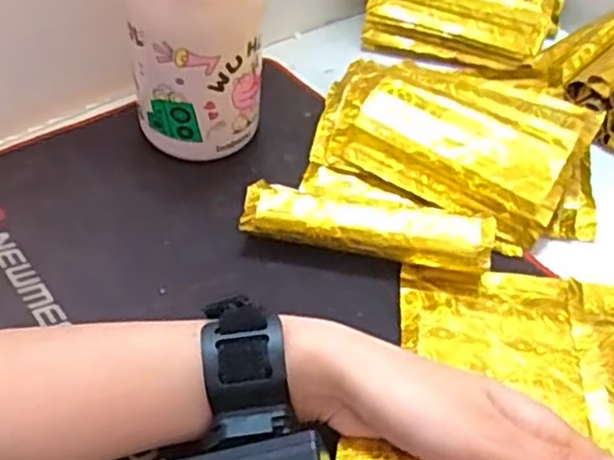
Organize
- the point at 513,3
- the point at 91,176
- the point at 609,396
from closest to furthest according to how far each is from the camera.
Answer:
the point at 609,396
the point at 91,176
the point at 513,3

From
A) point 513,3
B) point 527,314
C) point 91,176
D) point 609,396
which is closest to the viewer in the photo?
point 609,396

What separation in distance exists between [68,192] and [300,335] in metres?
0.23

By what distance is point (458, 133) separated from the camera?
0.47 meters

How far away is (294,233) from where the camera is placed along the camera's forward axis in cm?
42.6

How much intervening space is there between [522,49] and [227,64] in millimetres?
290

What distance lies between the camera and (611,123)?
0.53 m

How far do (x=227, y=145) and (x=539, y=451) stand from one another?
0.961ft

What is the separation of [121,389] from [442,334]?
18.1cm

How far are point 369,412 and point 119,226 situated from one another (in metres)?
0.23

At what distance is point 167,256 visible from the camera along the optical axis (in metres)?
0.44

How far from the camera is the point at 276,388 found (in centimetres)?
31.2

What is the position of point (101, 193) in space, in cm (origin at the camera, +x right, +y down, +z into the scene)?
(-13.6, -2.4, 46.5)

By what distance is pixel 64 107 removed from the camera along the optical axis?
51.3cm

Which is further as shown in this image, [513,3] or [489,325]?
[513,3]

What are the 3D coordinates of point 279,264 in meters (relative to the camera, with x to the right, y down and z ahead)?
(-0.017, 0.022, 0.437)

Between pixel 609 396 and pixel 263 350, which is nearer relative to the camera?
pixel 263 350

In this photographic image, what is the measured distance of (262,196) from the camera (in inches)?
16.94

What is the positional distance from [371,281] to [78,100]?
259 millimetres

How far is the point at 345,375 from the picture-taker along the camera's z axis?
0.985 ft

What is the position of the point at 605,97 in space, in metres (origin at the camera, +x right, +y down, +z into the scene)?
(0.228, -0.102, 0.529)

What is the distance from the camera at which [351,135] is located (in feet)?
1.56

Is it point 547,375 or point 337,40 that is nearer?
point 547,375
